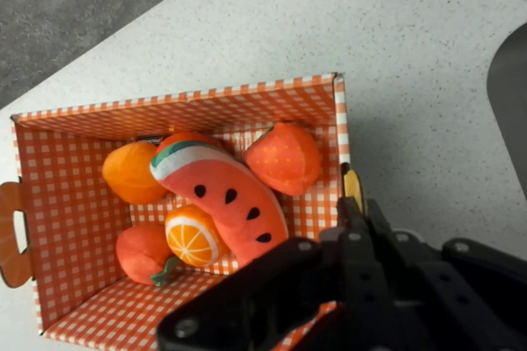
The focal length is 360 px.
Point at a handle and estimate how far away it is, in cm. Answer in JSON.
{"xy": [13, 264], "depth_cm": 25.7}
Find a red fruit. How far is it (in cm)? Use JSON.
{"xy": [282, 156], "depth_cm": 23.7}
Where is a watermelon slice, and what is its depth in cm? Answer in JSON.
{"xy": [196, 169], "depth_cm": 22.9}
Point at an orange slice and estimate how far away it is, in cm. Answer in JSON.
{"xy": [196, 243], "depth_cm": 27.7}
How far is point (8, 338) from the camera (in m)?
0.481
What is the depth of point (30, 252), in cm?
27.2
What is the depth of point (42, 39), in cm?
151.1
